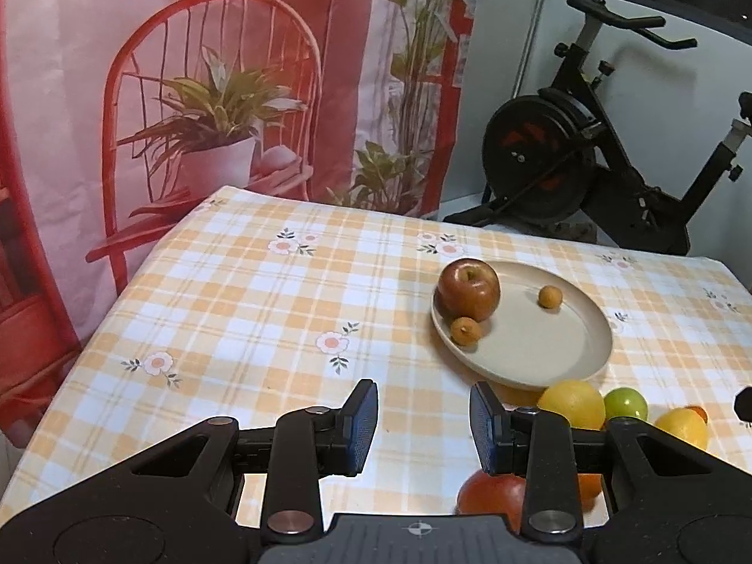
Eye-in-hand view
In this shot, the vertical image direction of the exercise bike seen at (544,168) with respect to the red apple seen at (467,287) is up.
The depth of the exercise bike seen at (544,168) relative to the red apple seen at (467,287), from the camera's perspective: farther.
From the camera's view, relative to the yellow lemon seen at (683,423), the red apple seen at (467,287) is on the left.
The exercise bike seen at (544,168) is the target; the vertical direction the beige plate seen at (530,348) needs to travel in the image is up.
The photo shows the yellow lemon seen at (683,423), relative to the beige plate seen at (530,348), on the right.
